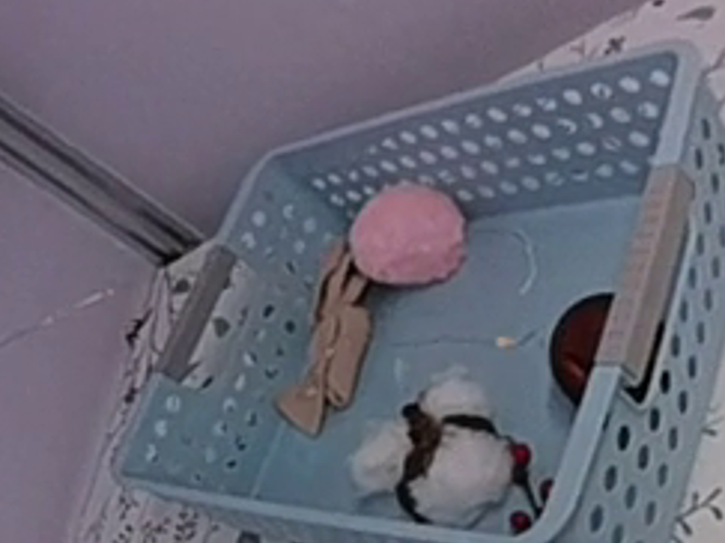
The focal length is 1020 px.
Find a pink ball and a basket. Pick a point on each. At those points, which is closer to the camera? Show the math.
Pink ball: at (410, 234), depth ≈ 51.2 cm
Basket: at (595, 177), depth ≈ 45.8 cm
Compare the depths: 45.8 < 51.2
Closer: basket
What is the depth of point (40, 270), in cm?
78.2
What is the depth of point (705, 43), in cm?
47.2
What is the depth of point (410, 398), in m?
0.505
